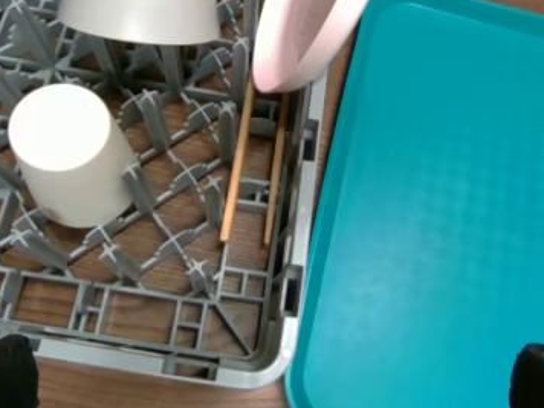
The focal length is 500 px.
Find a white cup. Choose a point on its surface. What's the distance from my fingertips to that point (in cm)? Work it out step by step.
Where the fingertips would meet: pixel (271, 363), depth ~ 9.5 cm
White cup: pixel (69, 153), depth ~ 27.9 cm
Ahead = object depth - fingertip depth = 27.9 - 9.5 = 18.4 cm
Right of the fingertips ~ -11.5 cm
Down from the fingertips ~ -5.3 cm
Straight-line distance = sqrt(ahead**2 + right**2 + down**2) = sqrt(18.4**2 + (-11.5)**2 + (-5.3)**2) = 22.3 cm
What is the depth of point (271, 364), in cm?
27.0
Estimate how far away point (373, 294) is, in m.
0.385
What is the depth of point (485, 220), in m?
0.414
